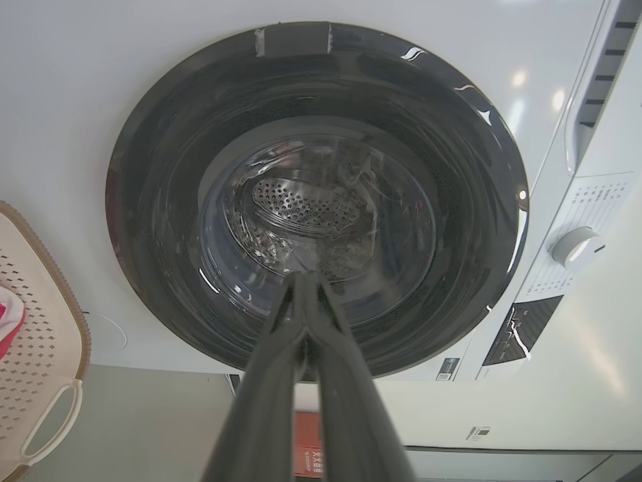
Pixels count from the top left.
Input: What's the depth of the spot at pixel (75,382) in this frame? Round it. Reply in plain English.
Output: In this image, the depth of the spot at pixel (75,382) is roughly 44 cm.
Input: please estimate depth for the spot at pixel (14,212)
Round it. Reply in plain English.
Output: The distance between the lens and the spot at pixel (14,212) is 35 cm.
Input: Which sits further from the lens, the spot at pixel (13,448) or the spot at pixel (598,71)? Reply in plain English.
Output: Of the two, the spot at pixel (598,71) and the spot at pixel (13,448), the farther is the spot at pixel (13,448).
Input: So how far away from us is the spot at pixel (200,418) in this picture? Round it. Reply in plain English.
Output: The camera depth at the spot at pixel (200,418) is 116 cm.
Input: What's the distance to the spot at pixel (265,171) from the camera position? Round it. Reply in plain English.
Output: The distance between the lens and the spot at pixel (265,171) is 40 cm.
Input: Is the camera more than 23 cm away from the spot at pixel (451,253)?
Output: yes
